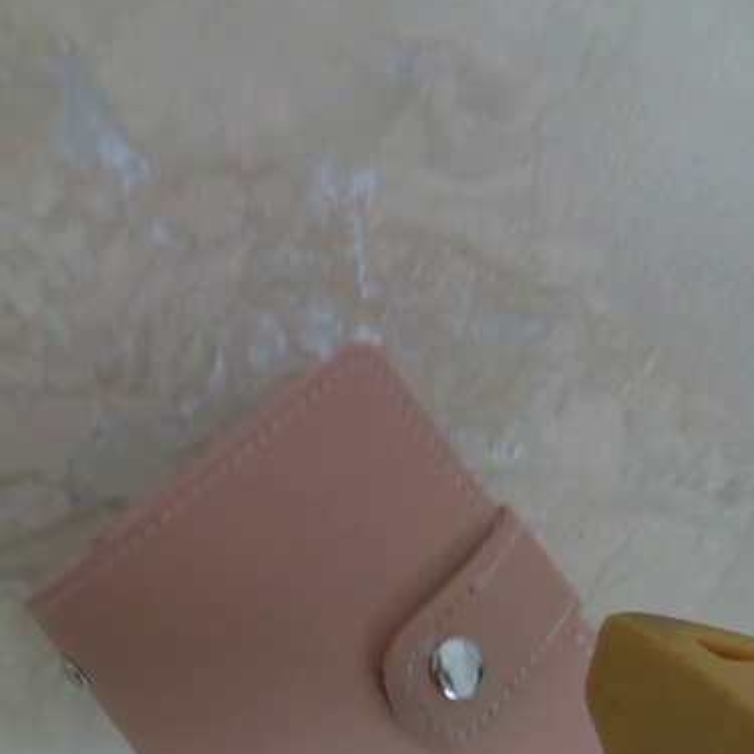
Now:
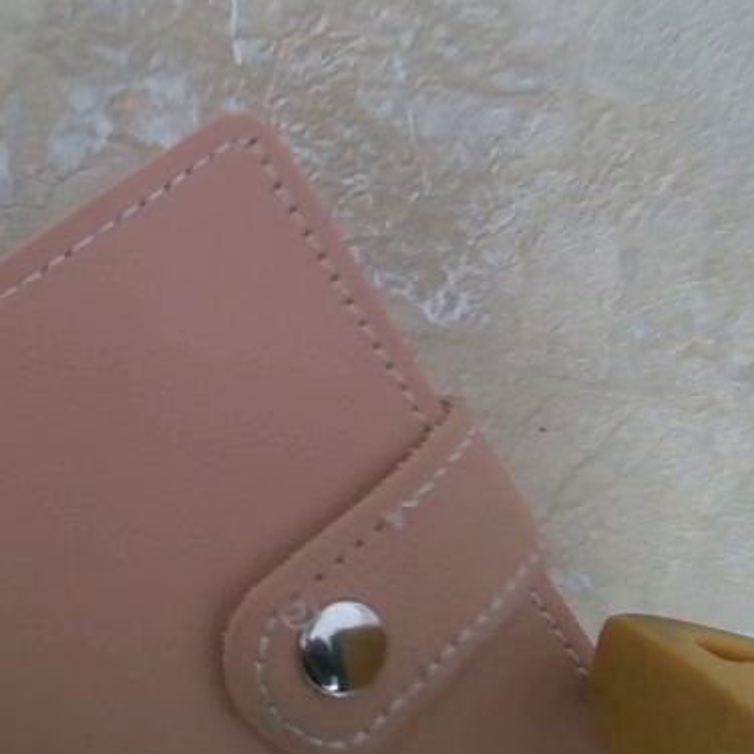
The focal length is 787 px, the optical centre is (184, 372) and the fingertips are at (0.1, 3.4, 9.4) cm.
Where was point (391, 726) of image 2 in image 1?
[494, 720]
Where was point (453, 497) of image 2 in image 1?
[514, 569]
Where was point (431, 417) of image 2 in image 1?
[493, 519]
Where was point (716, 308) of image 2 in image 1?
[693, 451]
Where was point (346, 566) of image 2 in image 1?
[454, 615]
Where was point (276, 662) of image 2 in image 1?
[418, 680]
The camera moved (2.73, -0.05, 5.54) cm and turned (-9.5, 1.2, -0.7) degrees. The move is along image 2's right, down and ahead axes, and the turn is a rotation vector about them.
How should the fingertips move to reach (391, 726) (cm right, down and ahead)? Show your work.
In image 1: (494, 720)
Lens distortion: small
With the camera's turn undone = (494, 720) rotated by (9.5, -1.2, 0.7) degrees = (455, 575)
Shift in y = 575 − 726 = -151 px
Pixels from centre = 575 − 372 = 203 px
Depth = (focal length × move down − pixels from centre × move ahead) ÷ shift = (787 × (-0.05) − 203 × 5.54) ÷ (-151) = (-39.35 − 1124.62) ÷ (-151) = -1163.97 ÷ (-151) = 7.7 cm
Right of the camera = (x − centre x) × depth ÷ focal length = (391 − 184) × 7.7 ÷ 787 = 2.0 cm
Down from the camera = (y − centre y) × depth ÷ focal length = (726 − 372) × 7.7 ÷ 787 = 3.5 cm
Offset = (right, down, depth) − fingertips = (2.0, 3.5, 7.7) − (0.1, 3.4, 9.4) = (1.9, 0.1, -1.7) cm
Is that point where the fingertips would close? yes
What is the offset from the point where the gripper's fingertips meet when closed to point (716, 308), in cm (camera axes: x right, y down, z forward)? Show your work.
In image 1: (693, 451)
Lens distortion: small
With the camera's turn undone = (693, 451) rotated by (9.5, -1.2, 0.7) degrees = (668, 326)
Shift in x = 668 − 716 = -48 px
Pixels from centre = 668 − 184 = 484 px
Depth = (focal length × move right − pixels from centre × move ahead) ÷ shift = (787 × 2.73 − 484 × 5.54) ÷ (-48) = (2148.51 − 2681.36) ÷ (-48) = -532.85 ÷ (-48) = 11.1 cm
Right of the camera = (x − centre x) × depth ÷ focal length = (716 − 184) × 11.1 ÷ 787 = 7.5 cm
Down from the camera = (y − centre y) × depth ÷ focal length = (308 − 372) × 11.1 ÷ 787 = -0.9 cm
Offset = (right, down, depth) − fingertips = (7.5, -0.9, 11.1) − (0.1, 3.4, 9.4) = (7.4, -4.3, 1.7) cm
Is that point where the fingertips would close? no
